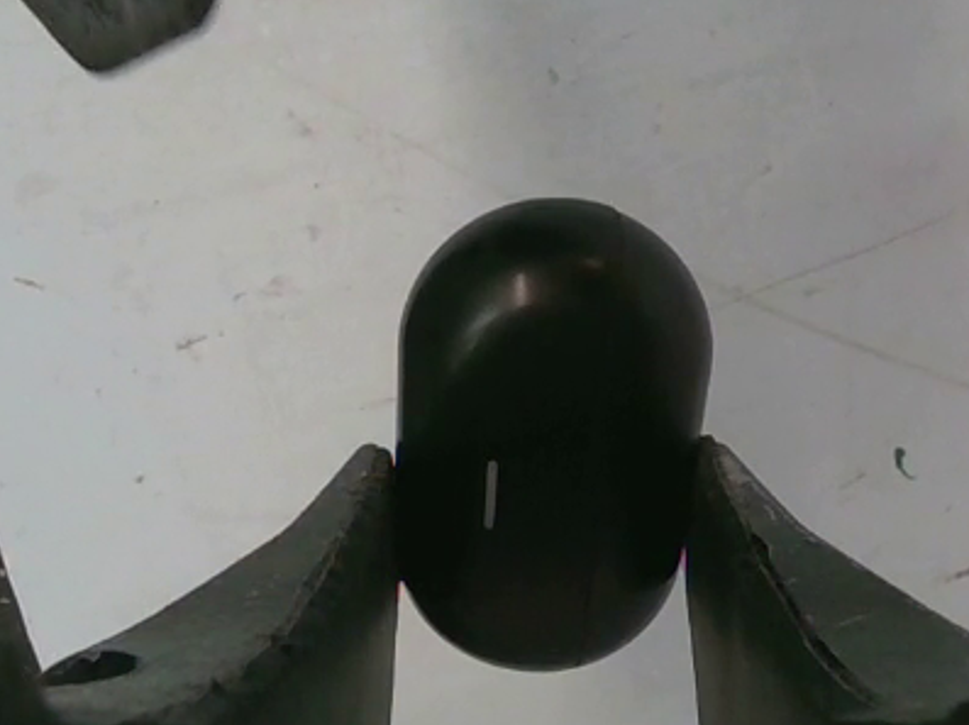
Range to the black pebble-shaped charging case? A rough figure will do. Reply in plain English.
Relative to the camera, the black pebble-shaped charging case sits at a depth of 128 millimeters.
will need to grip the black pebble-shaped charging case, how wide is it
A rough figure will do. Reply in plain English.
For the black pebble-shaped charging case, the width is 37 millimeters.
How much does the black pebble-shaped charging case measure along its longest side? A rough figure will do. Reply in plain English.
Measured end to end, the black pebble-shaped charging case is approximately 62 millimeters.
